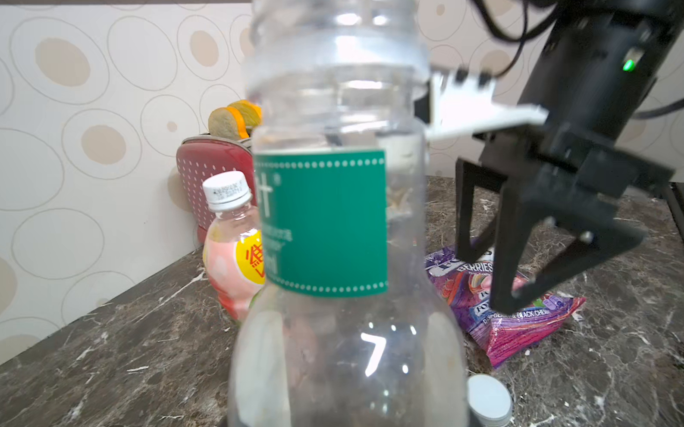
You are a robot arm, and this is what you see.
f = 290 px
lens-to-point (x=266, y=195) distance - 6.4cm.
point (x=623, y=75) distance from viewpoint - 14.3cm.
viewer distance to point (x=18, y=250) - 42.3cm.
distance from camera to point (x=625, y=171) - 13.5cm.
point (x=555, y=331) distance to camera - 29.8cm.
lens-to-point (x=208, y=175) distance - 44.0cm.
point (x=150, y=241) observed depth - 55.3cm.
